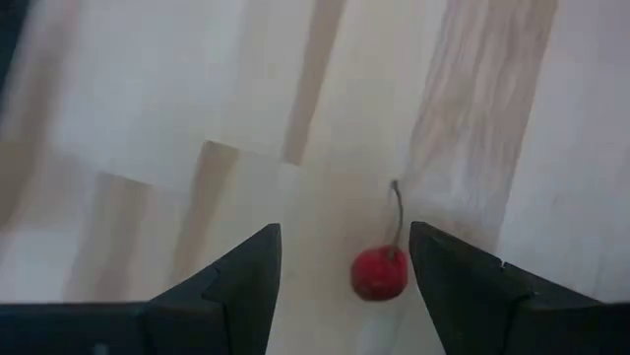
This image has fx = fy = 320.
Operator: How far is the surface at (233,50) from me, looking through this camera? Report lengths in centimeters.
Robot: 14.0 cm
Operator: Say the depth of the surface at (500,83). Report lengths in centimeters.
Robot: 13.6 cm
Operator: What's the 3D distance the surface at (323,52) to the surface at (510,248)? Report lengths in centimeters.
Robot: 11.4 cm
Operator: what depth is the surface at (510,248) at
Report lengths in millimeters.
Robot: 132 mm
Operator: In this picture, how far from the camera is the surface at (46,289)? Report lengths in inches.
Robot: 5.4 in
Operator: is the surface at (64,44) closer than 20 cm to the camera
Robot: yes
